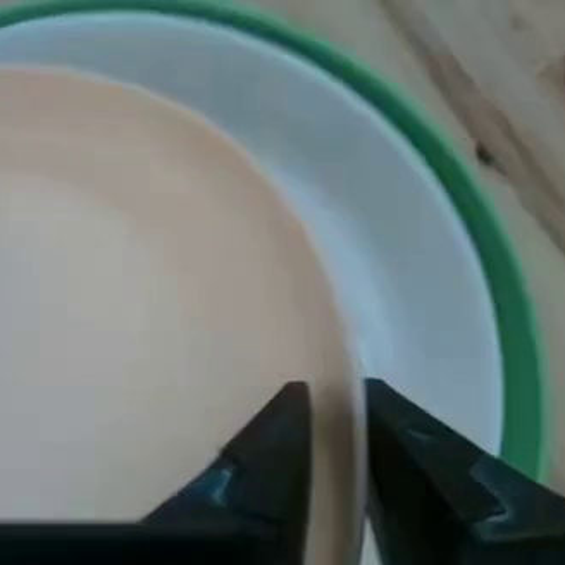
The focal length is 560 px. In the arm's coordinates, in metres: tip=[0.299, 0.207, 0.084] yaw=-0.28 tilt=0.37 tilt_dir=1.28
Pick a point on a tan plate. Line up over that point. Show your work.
Tan plate: pixel (43, 309)
Where the gripper would land: (312, 358)
Error right in the image ≈ -0.070 m
Error up in the image ≈ 0.017 m
Image right, in the arm's axes = (cos(yaw), sin(yaw)) = (cos(-0.28), sin(-0.28)) = (0.961, -0.276)
Image up, in the arm's axes = (-sin(yaw), cos(yaw)) = (0.276, 0.961)
Move = error right × image right + error up × image up = -0.070 × (0.961, -0.276) + 0.017 × (0.276, 0.961) = (-0.063, 0.036) m
New position = tip + move = (0.299, 0.207) + (-0.063, 0.036) = (0.236, 0.243) m
Distance to move = √((-0.063)² + 0.036²) = 0.073 m
Lined up before moving (within 0.02 m)? 0.073 ≥ 0.02, so no
